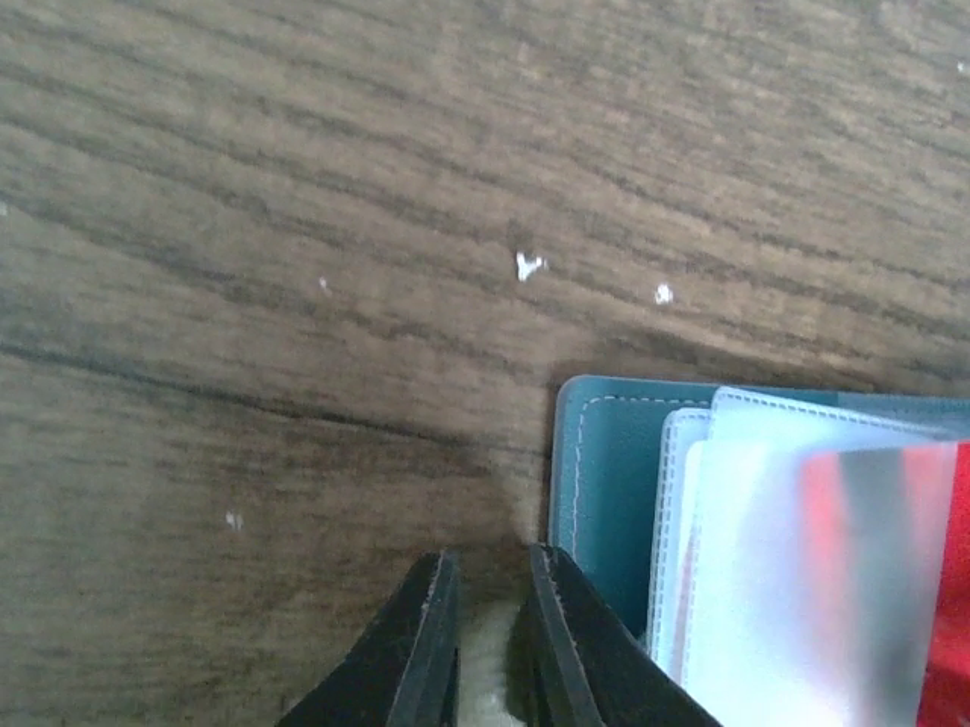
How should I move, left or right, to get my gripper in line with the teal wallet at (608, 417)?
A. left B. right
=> B.
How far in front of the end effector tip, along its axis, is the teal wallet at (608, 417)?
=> 1.8 centimeters
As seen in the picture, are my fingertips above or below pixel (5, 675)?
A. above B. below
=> A.
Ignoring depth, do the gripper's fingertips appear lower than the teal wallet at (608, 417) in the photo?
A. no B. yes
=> B.
